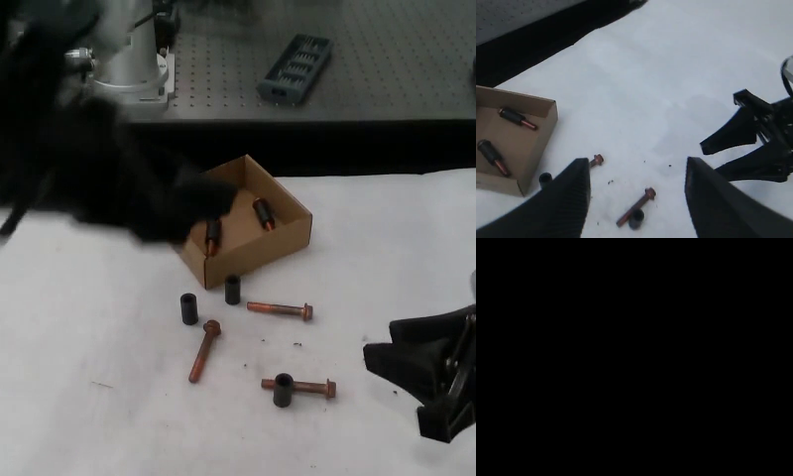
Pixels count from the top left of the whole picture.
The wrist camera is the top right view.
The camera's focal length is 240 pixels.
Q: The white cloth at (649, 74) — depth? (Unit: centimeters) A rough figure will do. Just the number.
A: 67
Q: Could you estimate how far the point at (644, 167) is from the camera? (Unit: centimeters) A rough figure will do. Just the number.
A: 45
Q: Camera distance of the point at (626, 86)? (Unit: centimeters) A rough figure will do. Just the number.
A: 62
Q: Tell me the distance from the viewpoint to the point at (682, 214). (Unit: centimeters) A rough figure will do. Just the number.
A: 39
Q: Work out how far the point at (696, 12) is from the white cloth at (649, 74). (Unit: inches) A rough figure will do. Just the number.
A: 11
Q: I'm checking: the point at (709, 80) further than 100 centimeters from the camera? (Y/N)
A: N
